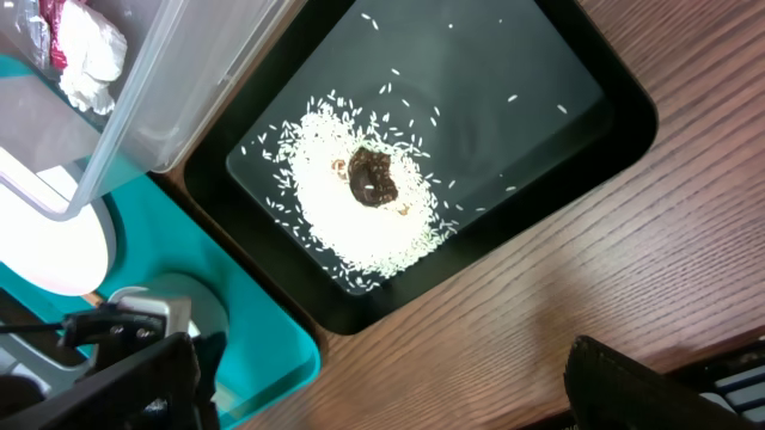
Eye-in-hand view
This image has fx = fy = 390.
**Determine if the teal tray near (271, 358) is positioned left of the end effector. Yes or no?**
yes

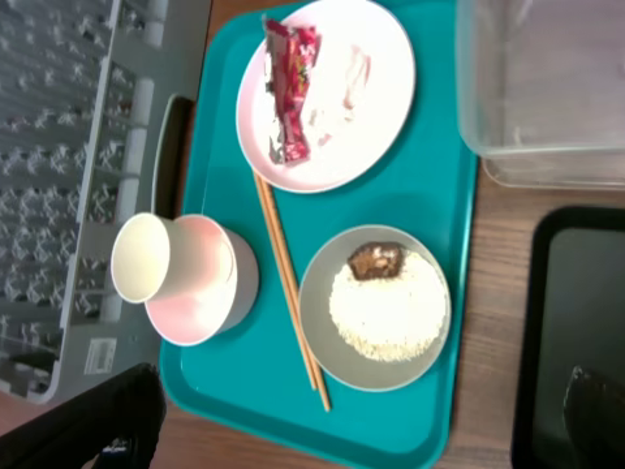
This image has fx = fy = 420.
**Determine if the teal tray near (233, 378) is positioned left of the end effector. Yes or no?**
yes

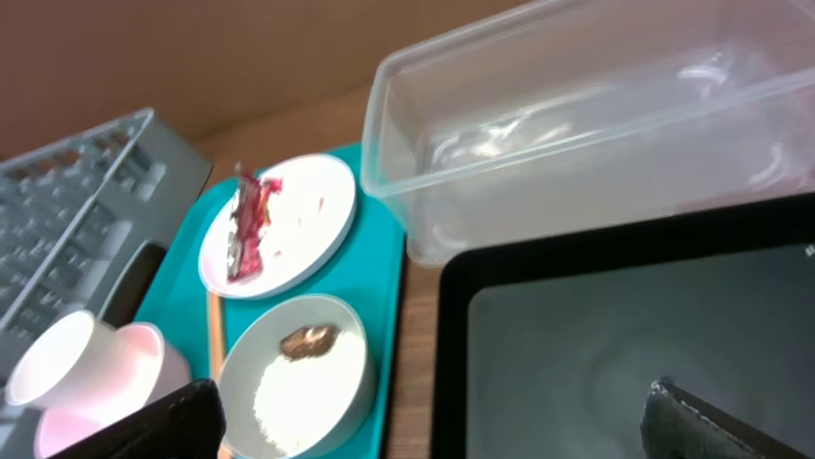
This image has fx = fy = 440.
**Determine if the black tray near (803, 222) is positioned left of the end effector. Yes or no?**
no

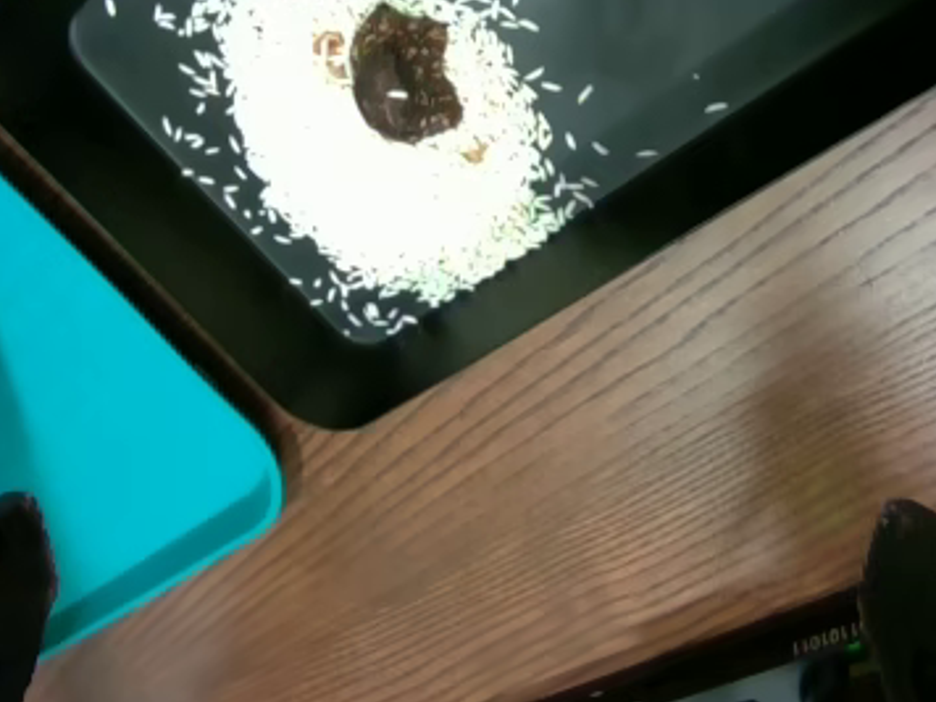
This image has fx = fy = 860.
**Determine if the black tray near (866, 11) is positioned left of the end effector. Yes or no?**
no

